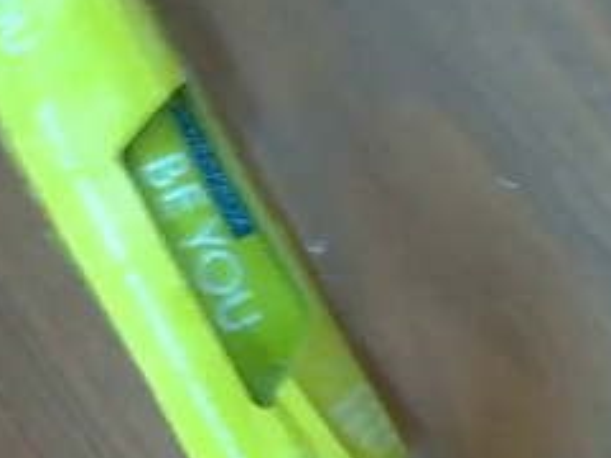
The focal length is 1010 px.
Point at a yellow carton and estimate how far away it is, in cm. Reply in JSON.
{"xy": [110, 128], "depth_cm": 19.8}
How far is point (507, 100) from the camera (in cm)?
22.8
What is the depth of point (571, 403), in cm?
24.0
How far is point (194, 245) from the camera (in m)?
0.209
